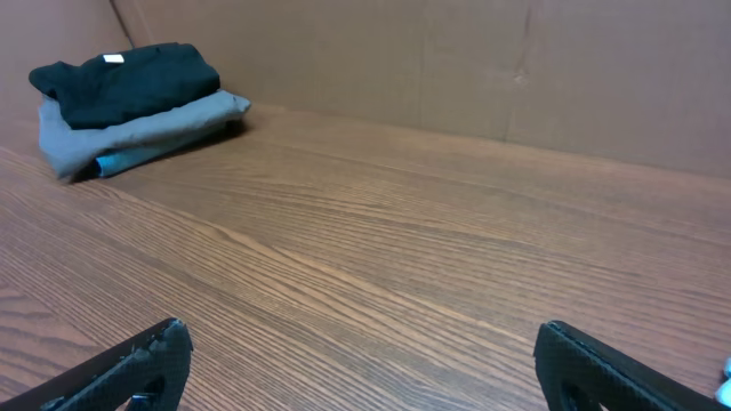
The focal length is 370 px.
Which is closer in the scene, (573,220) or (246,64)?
(573,220)

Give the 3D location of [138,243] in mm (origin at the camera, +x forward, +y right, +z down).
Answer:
(408, -248, 44)

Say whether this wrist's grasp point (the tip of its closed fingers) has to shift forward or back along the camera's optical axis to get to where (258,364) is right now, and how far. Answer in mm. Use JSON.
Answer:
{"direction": "forward", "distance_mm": 186}

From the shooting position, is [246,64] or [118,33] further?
[118,33]

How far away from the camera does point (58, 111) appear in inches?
21.92

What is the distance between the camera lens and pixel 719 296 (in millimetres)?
319

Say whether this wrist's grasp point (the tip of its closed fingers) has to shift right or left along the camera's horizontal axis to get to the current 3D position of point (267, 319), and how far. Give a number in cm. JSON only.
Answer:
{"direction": "left", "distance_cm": 8.0}

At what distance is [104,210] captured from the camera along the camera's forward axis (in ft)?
1.53

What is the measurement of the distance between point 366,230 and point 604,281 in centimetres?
23.7

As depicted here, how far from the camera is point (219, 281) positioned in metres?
0.36

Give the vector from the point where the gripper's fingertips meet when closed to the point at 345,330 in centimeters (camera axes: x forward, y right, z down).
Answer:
(21.0, -1.3, 6.9)

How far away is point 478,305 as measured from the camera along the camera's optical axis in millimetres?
321

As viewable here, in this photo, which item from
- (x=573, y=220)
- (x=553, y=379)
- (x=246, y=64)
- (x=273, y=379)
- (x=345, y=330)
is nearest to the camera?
(x=553, y=379)

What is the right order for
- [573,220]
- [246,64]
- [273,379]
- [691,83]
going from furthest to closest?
[246,64] → [691,83] → [573,220] → [273,379]

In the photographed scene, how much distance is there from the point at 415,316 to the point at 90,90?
2.003ft

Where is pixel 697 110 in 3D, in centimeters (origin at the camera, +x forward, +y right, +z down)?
(46.4, 42.4, -11.9)

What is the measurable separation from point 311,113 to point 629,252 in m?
0.58

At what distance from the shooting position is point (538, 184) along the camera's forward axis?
1.593ft

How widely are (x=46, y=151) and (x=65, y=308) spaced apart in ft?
0.96

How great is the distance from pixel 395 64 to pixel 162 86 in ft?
1.24

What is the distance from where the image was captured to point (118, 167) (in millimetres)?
543

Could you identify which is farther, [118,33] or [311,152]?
[118,33]

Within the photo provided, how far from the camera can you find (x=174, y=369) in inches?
3.46

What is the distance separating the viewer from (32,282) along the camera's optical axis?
36.3 centimetres

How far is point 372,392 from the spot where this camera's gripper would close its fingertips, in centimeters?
19.2

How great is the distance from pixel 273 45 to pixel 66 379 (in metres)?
0.74

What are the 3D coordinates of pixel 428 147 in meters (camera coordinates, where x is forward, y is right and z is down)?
(0.592, 0.106, -0.089)
